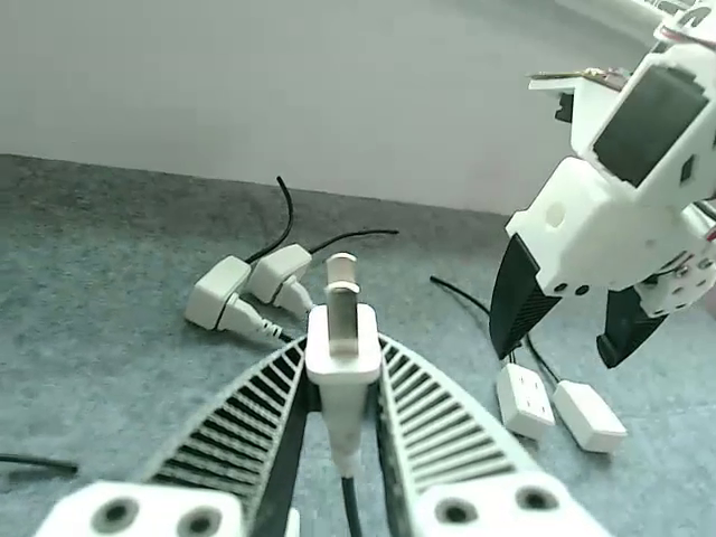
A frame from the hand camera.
camera depth of the pale wall at column 337, row 91 - 47 cm.
the white two-prong plug at column 341, row 337 depth (from camera) - 12 cm.
distance from camera to point column 361, row 161 - 53 cm.
point column 563, row 29 z distance from camera - 51 cm.
